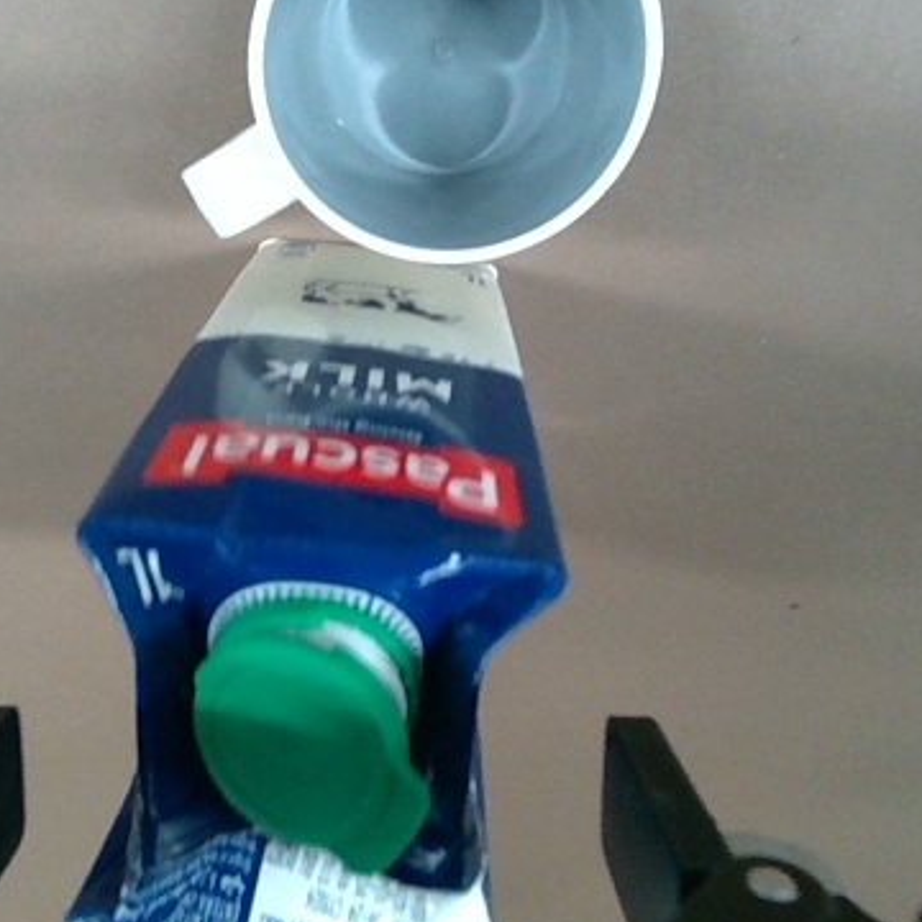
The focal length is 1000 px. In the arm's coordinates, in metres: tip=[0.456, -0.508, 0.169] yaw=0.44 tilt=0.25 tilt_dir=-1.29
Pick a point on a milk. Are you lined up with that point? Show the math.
Milk: at (334, 539)
Spot straight below the gripper: (314, 770)
Gap right in the image ≈ 0.006 m
Gap up in the image ≈ 0.049 m
Image right, in the arm's axes = (cos(yaw), sin(yaw)) = (cos(0.44), sin(0.44)) = (0.905, 0.426)
Image up, in the arm's axes = (-sin(yaw), cos(yaw)) = (-0.426, 0.905)
Move = gap right × image right + gap up × image up = 0.006 × (0.905, 0.426) + 0.049 × (-0.426, 0.905) = (-0.015, 0.047) m
Goal = tip + move = (0.456, -0.508) + (-0.015, 0.047) = (0.441, -0.461) m
Length of the move = √((-0.015)² + 0.047²) = 0.049 m
Lined up (within 0.02 m)? 0.049 ≥ 0.02, so no
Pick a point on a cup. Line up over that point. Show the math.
Cup: at (452, 47)
Spot straight below the gripper: (314, 770)
Gap right in the image ≈ 0.028 m
Gap up in the image ≈ 0.113 m
Image right, in the arm's axes = (cos(yaw), sin(yaw)) = (cos(0.44), sin(0.44)) = (0.905, 0.426)
Image up, in the arm's axes = (-sin(yaw), cos(yaw)) = (-0.426, 0.905)
Move = gap right × image right + gap up × image up = 0.028 × (0.905, 0.426) + 0.113 × (-0.426, 0.905) = (-0.023, 0.114) m
Goal = tip + move = (0.456, -0.508) + (-0.023, 0.114) = (0.433, -0.394) m
Length of the move = √((-0.023)² + 0.114²) = 0.116 m
Already lined up (within 0.02 m)? 0.116 ≥ 0.02, so no
